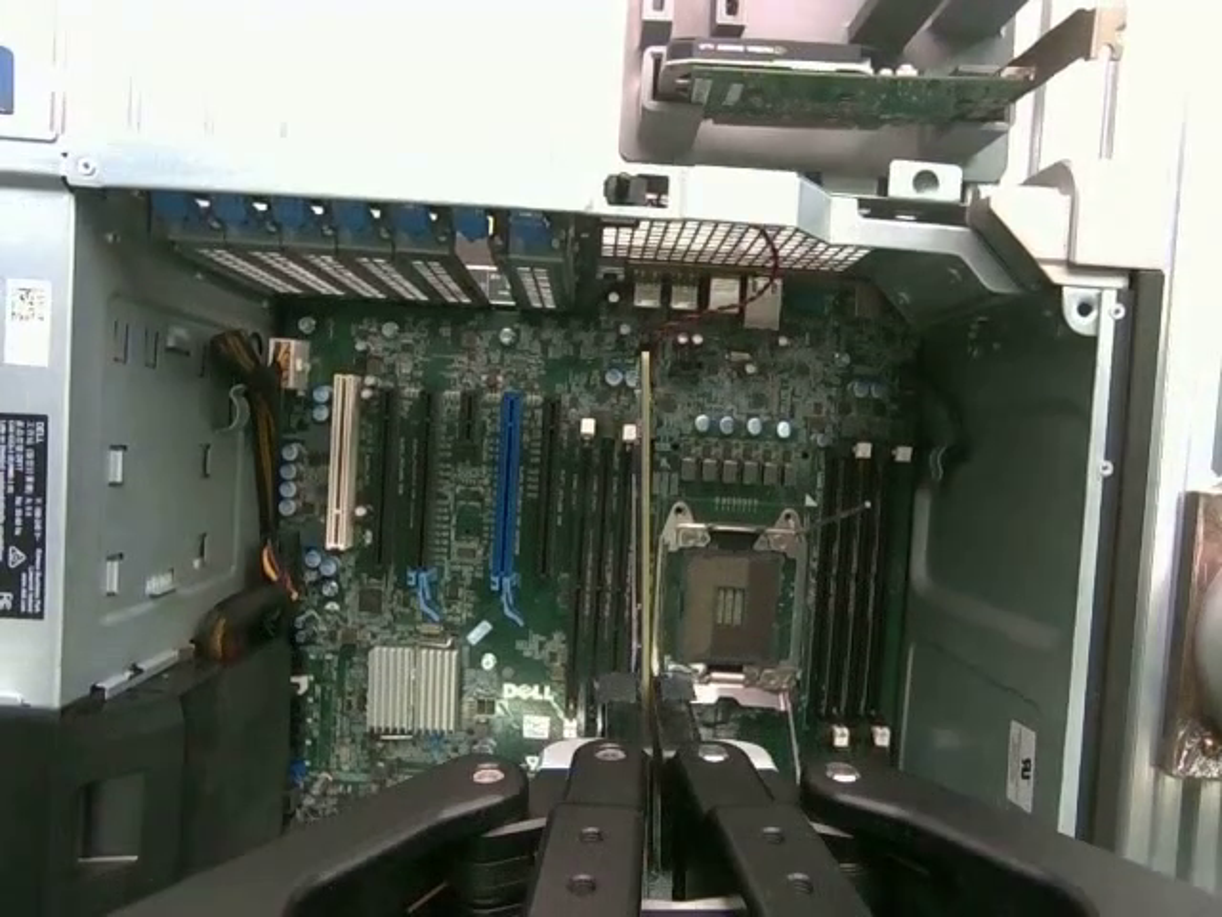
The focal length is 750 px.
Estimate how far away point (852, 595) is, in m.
0.386
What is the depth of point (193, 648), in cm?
31.3
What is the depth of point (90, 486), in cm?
24.8
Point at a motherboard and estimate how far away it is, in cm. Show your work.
Pixel: (468, 469)
Edges: (300, 559), (888, 532)
Size in the image = sqrt((888 - 300)^2 + (559 - 532)^2) = 589 px
Real size ≈ 29.8 cm
Depth = focal length * real size / size in the image = 750 * 29.8 / 589 = 37.9 cm
